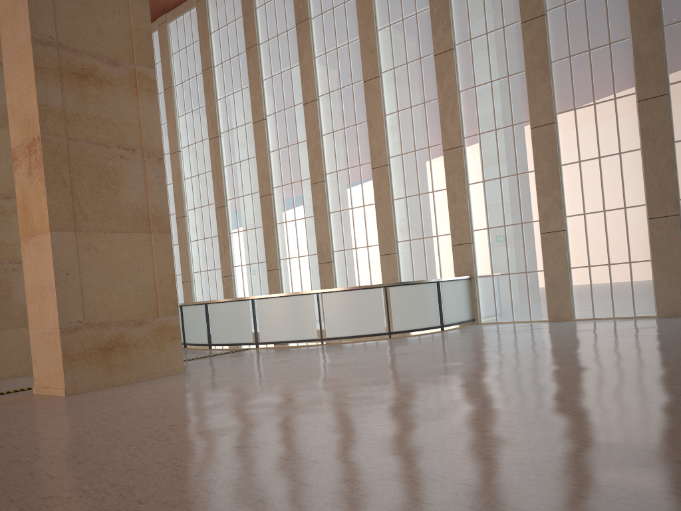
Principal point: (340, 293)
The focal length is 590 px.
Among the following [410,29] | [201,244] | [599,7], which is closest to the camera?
[599,7]

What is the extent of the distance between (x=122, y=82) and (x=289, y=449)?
11.2 m

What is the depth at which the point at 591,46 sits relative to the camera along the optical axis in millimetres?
18334

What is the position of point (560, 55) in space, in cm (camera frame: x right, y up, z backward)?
(708, 768, -1895)

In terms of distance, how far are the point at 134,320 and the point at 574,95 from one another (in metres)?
15.0

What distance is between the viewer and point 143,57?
14555 mm

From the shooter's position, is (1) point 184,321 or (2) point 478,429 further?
(1) point 184,321

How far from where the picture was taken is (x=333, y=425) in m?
7.42

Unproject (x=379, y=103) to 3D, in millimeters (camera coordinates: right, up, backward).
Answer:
(1539, 7537, -23278)

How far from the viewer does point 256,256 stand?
28.5 meters

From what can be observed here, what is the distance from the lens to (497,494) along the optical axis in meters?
4.56

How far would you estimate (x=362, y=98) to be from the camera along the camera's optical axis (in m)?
23.9

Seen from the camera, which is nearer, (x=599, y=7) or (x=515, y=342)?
(x=515, y=342)

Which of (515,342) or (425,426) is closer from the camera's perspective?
(425,426)

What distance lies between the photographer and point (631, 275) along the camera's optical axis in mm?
18005

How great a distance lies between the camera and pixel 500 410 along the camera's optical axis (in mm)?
7357

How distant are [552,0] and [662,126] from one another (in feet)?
18.2

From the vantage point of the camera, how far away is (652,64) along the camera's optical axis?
17192 mm

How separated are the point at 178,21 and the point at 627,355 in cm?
2907

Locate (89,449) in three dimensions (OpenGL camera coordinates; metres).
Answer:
(-3.15, -1.95, -7.37)

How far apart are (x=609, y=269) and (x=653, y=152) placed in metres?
3.65

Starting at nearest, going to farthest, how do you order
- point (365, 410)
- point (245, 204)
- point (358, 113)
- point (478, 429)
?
point (478, 429) → point (365, 410) → point (358, 113) → point (245, 204)

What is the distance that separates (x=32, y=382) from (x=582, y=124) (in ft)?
58.8
